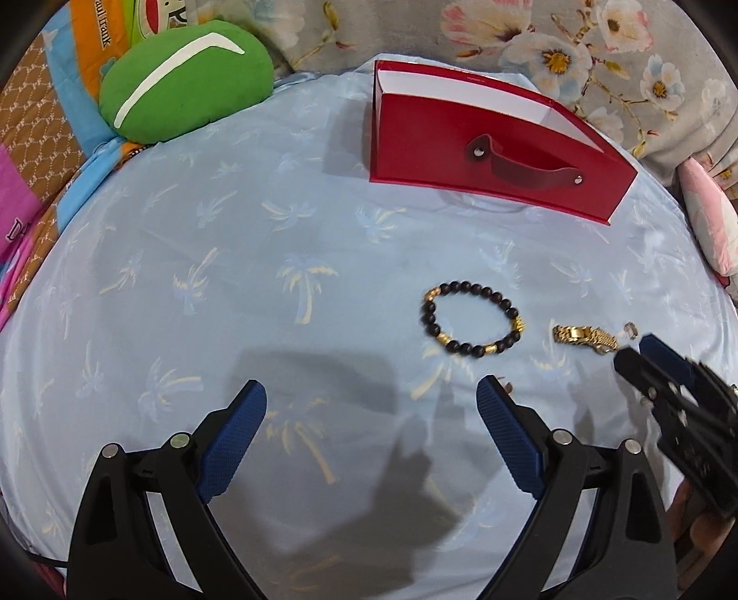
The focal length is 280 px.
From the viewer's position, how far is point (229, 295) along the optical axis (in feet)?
0.59

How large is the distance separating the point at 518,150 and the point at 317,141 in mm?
235

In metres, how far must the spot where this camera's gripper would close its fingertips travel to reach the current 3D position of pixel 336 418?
0.03

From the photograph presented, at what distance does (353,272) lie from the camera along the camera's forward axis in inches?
7.67

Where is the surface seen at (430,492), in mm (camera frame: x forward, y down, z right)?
(118, 98, 31)

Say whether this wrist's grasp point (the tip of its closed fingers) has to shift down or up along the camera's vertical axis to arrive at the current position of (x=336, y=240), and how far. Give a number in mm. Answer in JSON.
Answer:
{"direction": "up", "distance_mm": 79}

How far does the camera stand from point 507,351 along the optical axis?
6.55 inches

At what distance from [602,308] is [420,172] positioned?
0.709ft

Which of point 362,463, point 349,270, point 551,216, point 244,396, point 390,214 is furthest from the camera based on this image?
point 551,216

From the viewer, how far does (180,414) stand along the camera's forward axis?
130mm

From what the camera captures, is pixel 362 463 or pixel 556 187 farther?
pixel 556 187

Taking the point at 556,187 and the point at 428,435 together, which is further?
the point at 556,187

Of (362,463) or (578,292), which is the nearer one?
(362,463)

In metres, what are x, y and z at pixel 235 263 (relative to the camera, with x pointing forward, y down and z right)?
(0.194, -0.027, -0.100)

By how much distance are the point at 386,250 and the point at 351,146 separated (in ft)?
0.59

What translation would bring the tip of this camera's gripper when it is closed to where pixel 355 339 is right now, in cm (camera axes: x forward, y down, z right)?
(3.6, -1.1, -0.8)

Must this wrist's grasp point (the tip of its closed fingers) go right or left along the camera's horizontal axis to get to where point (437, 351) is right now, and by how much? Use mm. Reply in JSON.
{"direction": "right", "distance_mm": 41}

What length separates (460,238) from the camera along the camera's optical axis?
8.75 inches

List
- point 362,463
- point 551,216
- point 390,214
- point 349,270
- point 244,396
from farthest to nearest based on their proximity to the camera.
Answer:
1. point 551,216
2. point 390,214
3. point 349,270
4. point 362,463
5. point 244,396

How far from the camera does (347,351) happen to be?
0.16 metres

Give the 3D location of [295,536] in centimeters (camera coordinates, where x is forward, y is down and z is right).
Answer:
(10.1, 11.8, -3.7)

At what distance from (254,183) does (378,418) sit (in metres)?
0.24

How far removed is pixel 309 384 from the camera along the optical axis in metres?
0.15

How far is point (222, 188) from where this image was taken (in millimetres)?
249

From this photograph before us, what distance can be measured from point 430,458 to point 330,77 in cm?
61.3

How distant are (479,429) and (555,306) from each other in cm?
12.0

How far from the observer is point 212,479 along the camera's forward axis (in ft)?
0.20
